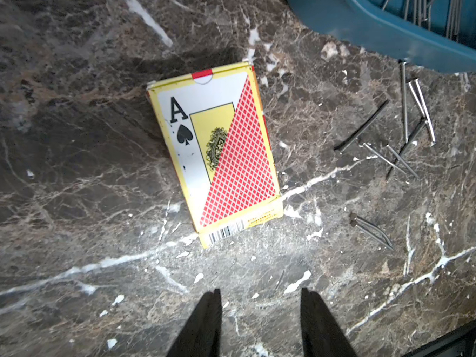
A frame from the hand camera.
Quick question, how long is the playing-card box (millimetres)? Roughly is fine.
I'd say 102 millimetres.
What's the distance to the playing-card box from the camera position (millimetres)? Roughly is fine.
Its depth is about 147 millimetres.
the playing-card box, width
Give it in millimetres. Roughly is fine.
64 millimetres
